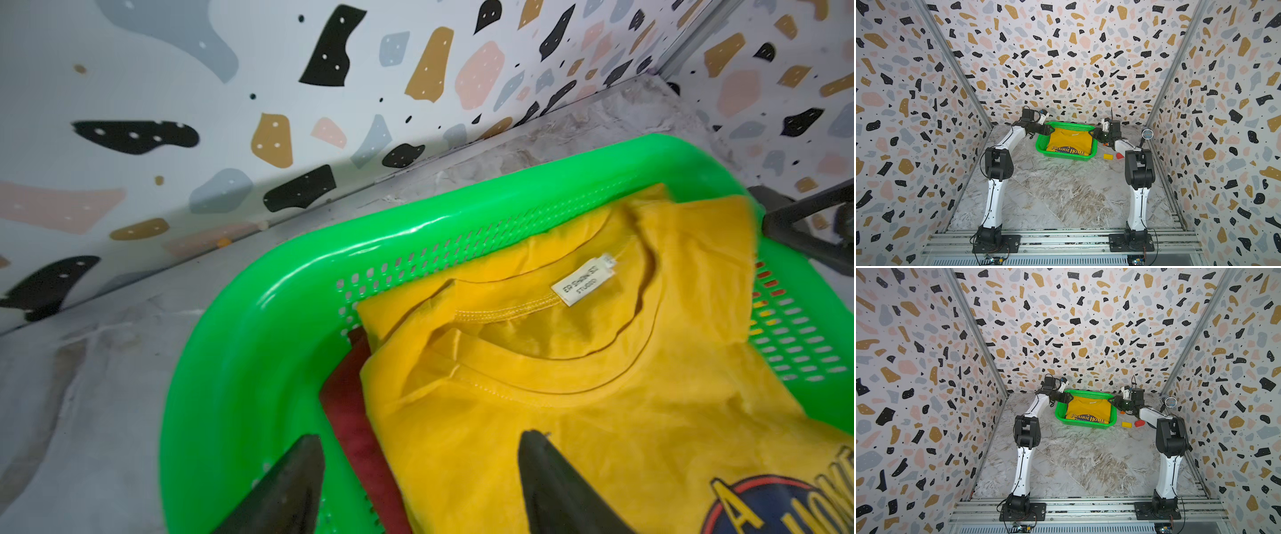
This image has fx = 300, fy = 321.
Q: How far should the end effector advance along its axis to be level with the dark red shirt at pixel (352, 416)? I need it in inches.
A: 1.6
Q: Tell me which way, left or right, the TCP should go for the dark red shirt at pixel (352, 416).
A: left
